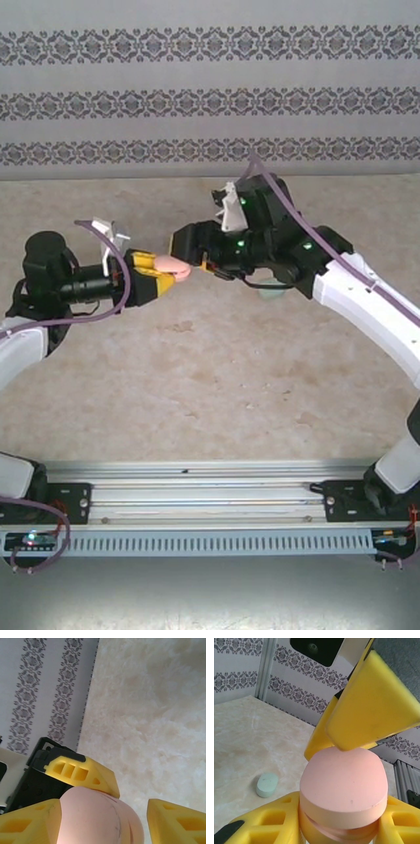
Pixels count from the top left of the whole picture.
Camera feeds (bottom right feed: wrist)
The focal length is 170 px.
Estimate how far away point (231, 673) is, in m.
0.612
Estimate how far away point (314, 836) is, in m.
0.068
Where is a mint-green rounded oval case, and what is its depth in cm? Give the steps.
Location: (266, 784)
Opposite edges: (262, 797), (271, 773)
Span in pixels = sqrt((271 - 262)**2 + (797 - 773)**2) = 26 px
True span ~ 5.8 cm
Distance from the camera = focal length * true span / span in pixels = 170 * 5.8 / 26 = 37.9 cm
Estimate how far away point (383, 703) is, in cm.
6.7
